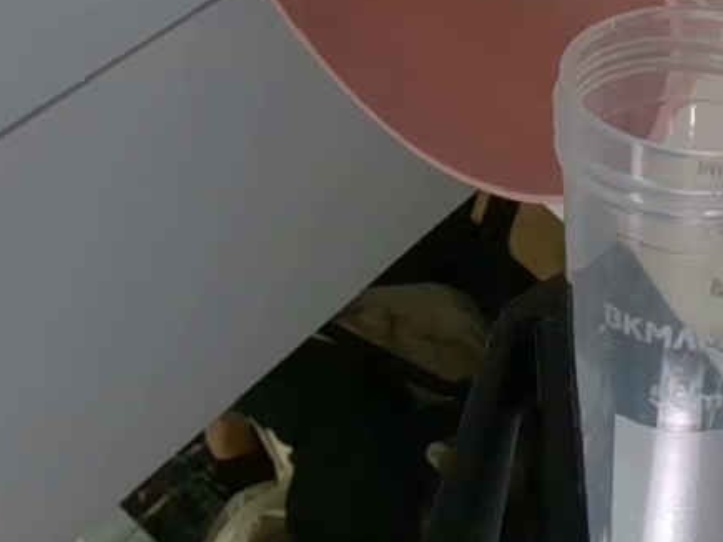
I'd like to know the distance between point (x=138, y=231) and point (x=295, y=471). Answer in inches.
Somewhere around 19.8 in.
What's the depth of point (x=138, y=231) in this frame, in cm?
54.7 cm, roughly.
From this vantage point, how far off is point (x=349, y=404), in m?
Somewhere near 0.988 m.
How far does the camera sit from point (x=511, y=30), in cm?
Approximately 30.6 cm.
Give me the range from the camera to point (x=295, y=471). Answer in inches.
Around 39.6 in.
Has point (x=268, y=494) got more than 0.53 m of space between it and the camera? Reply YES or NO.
YES
